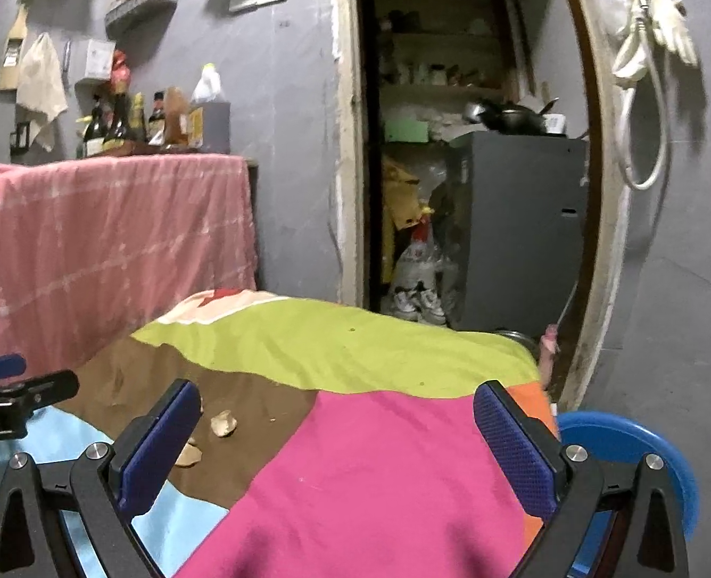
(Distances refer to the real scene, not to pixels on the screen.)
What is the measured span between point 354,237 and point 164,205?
1.526 feet

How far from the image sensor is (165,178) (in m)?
0.441

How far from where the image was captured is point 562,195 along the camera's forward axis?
3.226 ft

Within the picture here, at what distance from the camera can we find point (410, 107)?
5.775ft

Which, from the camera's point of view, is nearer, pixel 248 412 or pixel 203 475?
pixel 203 475

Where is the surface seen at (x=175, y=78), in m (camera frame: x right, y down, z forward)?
(-0.515, -0.622, 0.706)

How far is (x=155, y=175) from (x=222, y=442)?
0.414 m

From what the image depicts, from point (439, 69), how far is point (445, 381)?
2.046 meters

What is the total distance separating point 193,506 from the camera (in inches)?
5.88

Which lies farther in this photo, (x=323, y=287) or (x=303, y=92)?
(x=323, y=287)

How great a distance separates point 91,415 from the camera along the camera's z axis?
200mm

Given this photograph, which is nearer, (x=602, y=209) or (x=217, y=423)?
(x=217, y=423)

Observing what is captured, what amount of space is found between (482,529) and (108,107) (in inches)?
43.43

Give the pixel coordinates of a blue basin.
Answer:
(639, 454)

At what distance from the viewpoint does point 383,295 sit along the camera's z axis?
1760 millimetres

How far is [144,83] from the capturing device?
71.8cm

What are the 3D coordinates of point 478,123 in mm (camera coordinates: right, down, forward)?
(751, -978, 1681)

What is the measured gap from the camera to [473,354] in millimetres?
296
